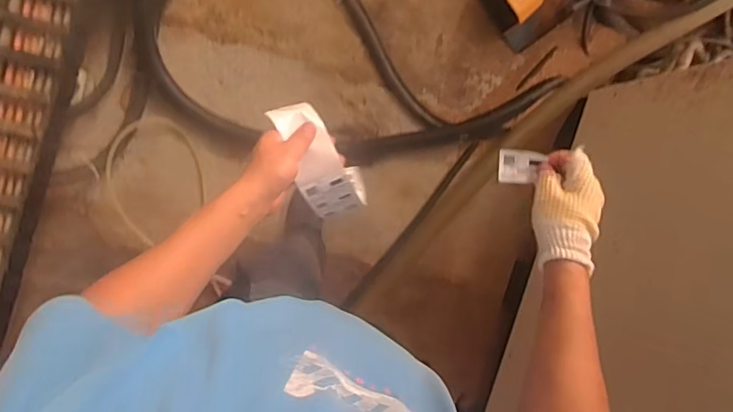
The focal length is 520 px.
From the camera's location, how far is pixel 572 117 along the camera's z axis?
1.478 meters

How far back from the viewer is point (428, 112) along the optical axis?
1528 millimetres

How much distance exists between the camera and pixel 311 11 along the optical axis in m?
1.483

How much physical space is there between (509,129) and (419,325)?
0.654 m

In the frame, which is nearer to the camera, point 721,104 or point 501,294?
point 721,104

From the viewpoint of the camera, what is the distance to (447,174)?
1.540m

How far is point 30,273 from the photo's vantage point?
1448 mm

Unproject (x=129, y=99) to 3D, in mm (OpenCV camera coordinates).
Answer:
(-657, -297, 1436)

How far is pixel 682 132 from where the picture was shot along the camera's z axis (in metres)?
1.031

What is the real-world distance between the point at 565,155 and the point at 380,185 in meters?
0.928

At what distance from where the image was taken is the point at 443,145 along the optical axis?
1.536m

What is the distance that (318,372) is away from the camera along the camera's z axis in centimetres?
35.9

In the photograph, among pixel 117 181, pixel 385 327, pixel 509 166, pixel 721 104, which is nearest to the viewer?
pixel 509 166

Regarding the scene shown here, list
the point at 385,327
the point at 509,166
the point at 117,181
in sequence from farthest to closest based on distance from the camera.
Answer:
the point at 385,327 > the point at 117,181 > the point at 509,166

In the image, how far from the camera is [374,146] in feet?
5.009

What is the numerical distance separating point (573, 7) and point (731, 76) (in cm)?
63.4

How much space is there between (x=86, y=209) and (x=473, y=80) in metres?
1.168

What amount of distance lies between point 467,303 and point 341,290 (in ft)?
1.344

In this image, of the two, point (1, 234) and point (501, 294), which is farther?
point (501, 294)

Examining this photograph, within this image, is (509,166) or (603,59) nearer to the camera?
(509,166)

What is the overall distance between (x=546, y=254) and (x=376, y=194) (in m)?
0.949

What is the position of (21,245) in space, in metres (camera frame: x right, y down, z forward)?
(-0.631, 0.073, 0.947)

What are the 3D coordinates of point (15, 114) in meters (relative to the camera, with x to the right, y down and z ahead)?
(-0.655, -0.170, 0.965)
